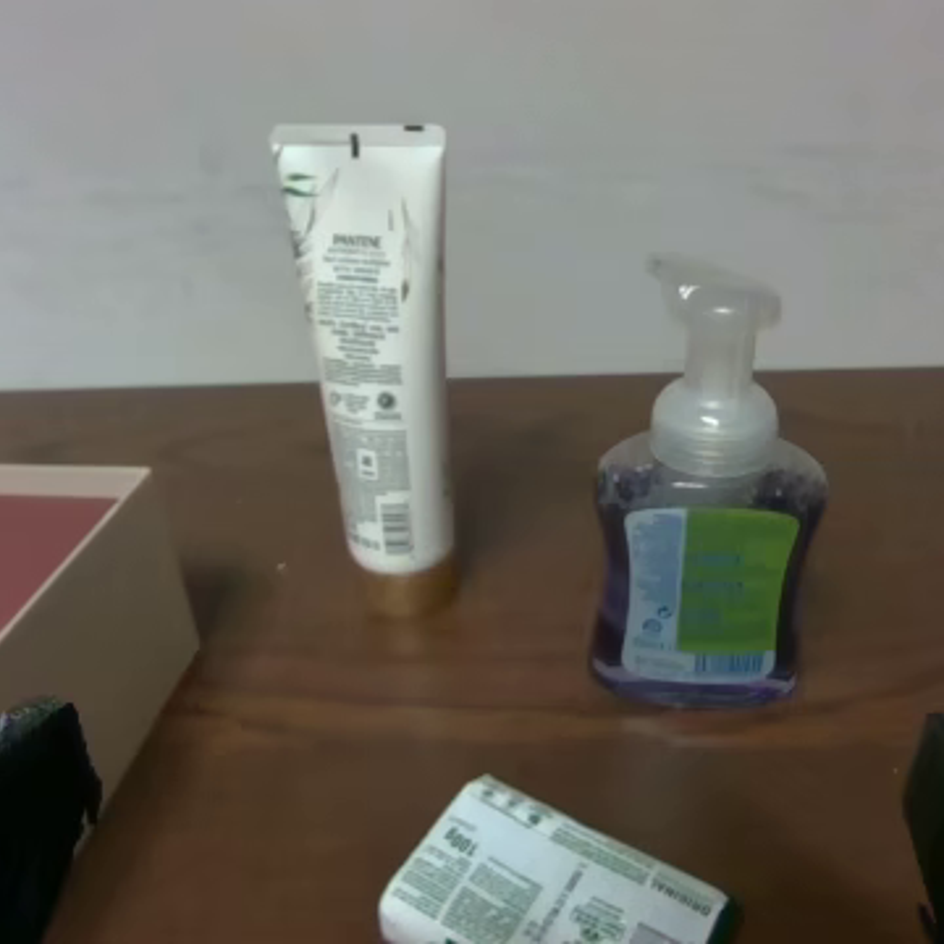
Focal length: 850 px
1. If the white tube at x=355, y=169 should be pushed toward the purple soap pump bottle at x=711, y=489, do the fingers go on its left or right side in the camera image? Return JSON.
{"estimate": "left"}
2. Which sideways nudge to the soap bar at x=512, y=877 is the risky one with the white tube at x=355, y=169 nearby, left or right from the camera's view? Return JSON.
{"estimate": "left"}
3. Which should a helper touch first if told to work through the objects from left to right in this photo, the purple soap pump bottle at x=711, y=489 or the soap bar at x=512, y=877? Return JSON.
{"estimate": "the soap bar"}
